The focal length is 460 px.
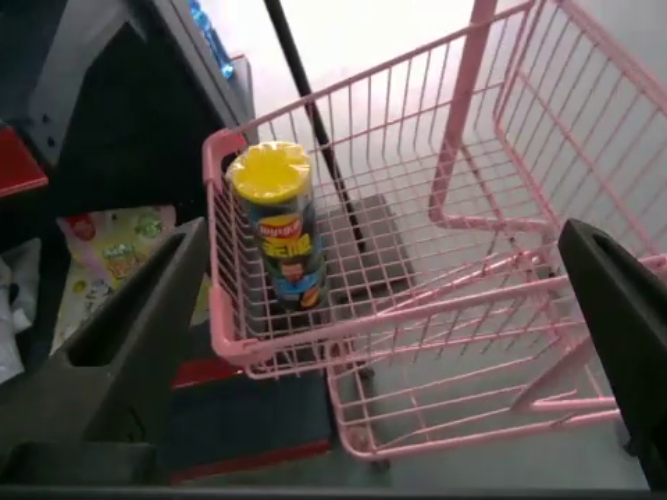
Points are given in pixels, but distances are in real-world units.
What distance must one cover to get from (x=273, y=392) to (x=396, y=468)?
34.0cm

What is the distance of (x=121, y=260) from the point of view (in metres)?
0.60

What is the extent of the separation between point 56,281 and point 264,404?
47.9cm

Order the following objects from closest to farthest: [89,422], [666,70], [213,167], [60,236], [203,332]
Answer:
[89,422] < [213,167] < [203,332] < [60,236] < [666,70]

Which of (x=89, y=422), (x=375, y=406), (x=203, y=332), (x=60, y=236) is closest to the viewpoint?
(x=89, y=422)

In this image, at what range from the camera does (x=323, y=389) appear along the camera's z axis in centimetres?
98.8

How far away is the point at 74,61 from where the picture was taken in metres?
0.38

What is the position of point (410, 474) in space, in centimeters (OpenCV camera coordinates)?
(17.5, 51.2, 103.0)

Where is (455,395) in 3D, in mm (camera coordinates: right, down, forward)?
(293, 352, 1092)

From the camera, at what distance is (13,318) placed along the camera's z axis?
0.74 metres

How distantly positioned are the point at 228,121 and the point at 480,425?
2.782 ft

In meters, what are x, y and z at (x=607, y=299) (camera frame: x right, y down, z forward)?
(0.060, 0.011, 0.098)

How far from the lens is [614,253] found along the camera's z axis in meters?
0.10

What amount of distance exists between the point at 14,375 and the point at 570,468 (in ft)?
3.56

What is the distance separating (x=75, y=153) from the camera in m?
0.70

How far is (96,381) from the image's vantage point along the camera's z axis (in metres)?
0.08

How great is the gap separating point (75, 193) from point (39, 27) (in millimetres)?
437

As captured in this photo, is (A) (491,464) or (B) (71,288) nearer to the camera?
(B) (71,288)

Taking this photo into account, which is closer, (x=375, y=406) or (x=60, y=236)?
(x=60, y=236)

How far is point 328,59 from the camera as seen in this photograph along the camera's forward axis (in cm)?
192.4

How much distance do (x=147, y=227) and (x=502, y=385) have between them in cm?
89.1

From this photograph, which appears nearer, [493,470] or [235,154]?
[235,154]

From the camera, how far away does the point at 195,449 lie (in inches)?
39.08
